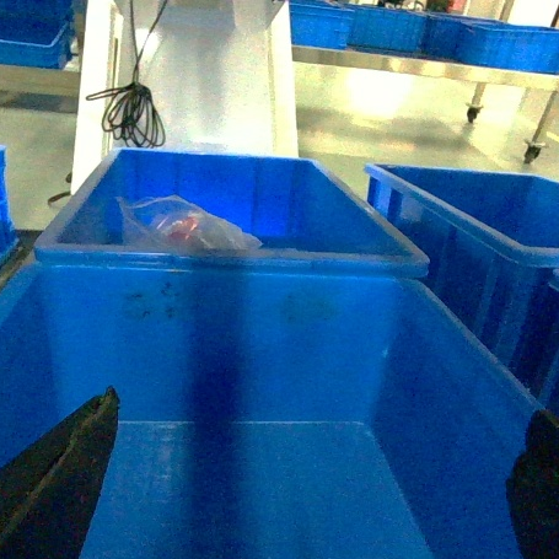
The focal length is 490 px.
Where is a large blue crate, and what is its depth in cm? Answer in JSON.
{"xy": [312, 226], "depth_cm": 80.6}
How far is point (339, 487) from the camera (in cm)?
41.4
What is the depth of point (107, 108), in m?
1.016
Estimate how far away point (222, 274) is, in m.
0.404
